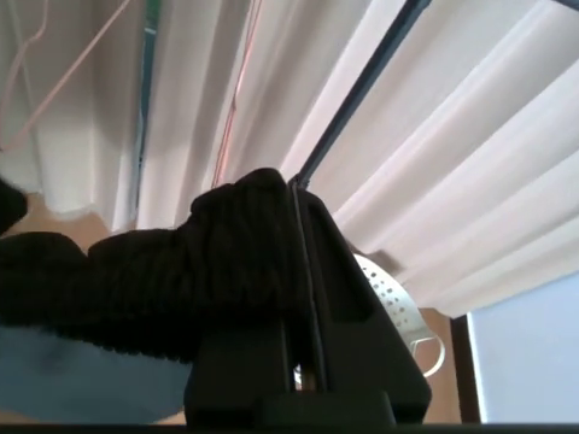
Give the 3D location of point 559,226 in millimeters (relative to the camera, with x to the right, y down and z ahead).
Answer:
(697, 23, 1090)

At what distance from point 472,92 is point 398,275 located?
79.8cm

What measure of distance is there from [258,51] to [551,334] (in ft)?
3.970

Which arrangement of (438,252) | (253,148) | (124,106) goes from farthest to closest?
1. (438,252)
2. (253,148)
3. (124,106)

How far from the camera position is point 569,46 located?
0.680 meters

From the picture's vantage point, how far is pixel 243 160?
3.505 feet

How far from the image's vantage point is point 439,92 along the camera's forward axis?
0.768 meters

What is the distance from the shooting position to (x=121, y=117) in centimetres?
88.9

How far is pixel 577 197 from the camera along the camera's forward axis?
0.990 meters

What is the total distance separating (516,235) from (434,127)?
1.601ft

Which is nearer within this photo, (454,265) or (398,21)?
(398,21)

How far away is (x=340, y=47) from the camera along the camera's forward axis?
0.708m

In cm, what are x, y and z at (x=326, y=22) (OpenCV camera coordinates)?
(6.3, -34.3, 69.9)

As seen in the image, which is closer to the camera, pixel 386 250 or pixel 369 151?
pixel 369 151

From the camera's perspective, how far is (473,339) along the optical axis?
156.0 cm

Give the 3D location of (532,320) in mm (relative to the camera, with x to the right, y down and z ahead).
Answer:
(785, 335, 1353)

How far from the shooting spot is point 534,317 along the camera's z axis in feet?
4.429

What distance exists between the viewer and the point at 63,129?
98.1 cm

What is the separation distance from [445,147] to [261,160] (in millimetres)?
429

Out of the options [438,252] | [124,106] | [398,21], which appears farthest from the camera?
[438,252]

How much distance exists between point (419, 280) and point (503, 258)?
29.1cm

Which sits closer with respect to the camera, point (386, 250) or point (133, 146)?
point (133, 146)

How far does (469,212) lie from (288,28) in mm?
686
